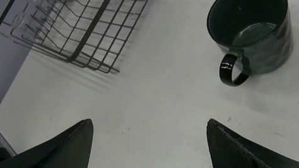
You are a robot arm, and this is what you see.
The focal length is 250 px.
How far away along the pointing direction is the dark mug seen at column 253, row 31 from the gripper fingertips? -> Looks like 20.2 cm.
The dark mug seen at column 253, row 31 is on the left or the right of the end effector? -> That's right.
